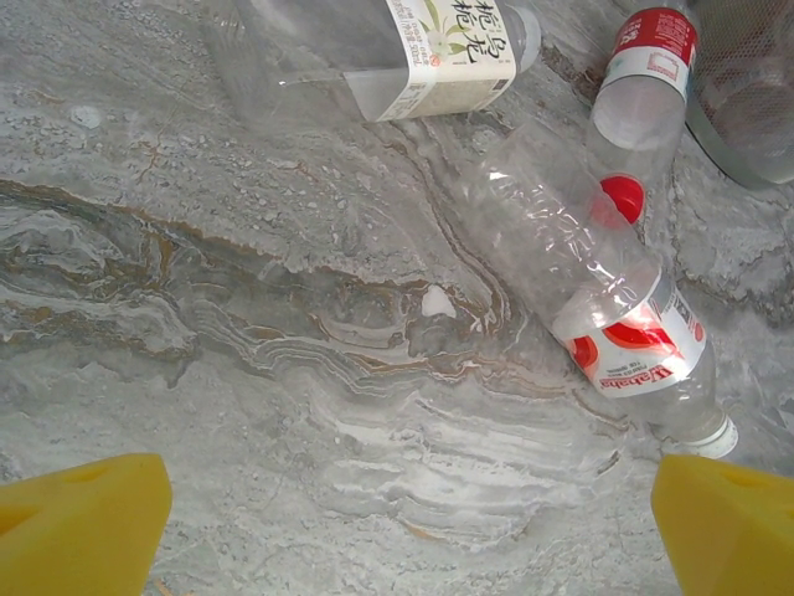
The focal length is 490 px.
Query: With the camera at the origin and axes x right, y down, z forward, what are the coordinates of the red-white label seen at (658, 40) in cm?
Result: (18.6, -18.8, 35.1)
Query: Assuming the axes x right, y down, z forward, what is the location of the white-labelled bottle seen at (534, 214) in cm relative to the camera?
Result: (6.5, -4.2, 24.2)
